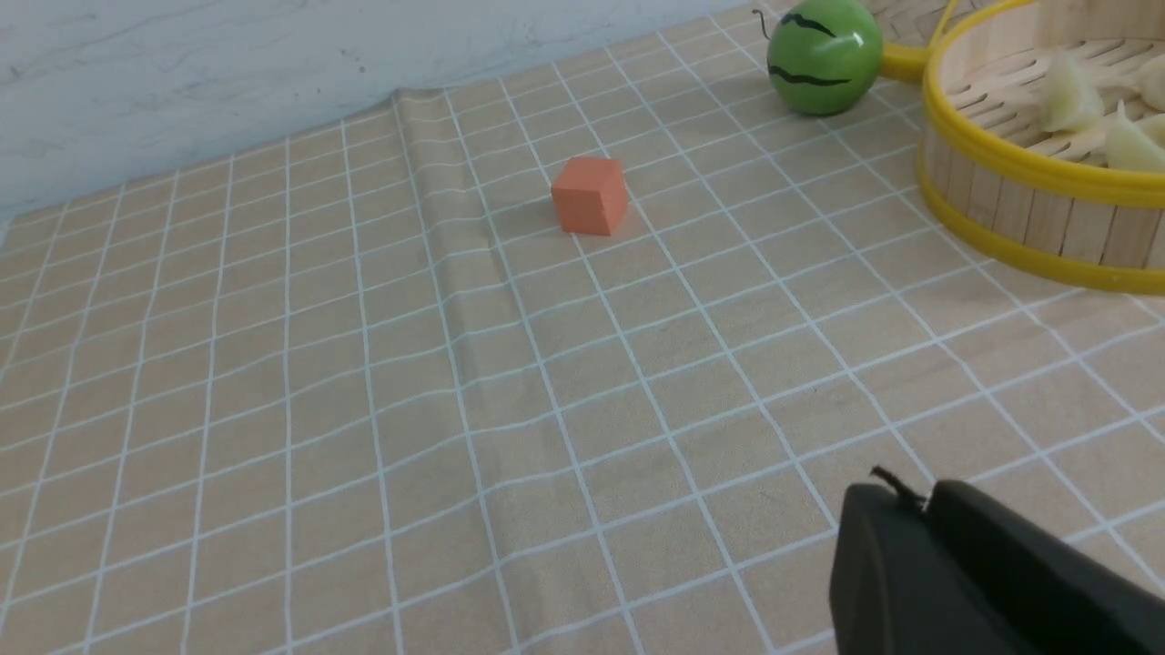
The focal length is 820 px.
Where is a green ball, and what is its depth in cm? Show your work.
Location: (826, 35)
Endpoints: (767, 57), (881, 57)
Apparent size = 881 − 767 = 114 px
Real size ≈ 7.3 cm
Distance = focal length × real size / apparent size = 820 × 7.3 / 114 = 52.5 cm
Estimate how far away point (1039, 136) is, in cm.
46.5
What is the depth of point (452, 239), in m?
0.555
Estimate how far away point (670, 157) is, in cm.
57.9
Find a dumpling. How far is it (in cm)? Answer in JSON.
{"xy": [1069, 98], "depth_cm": 46.0}
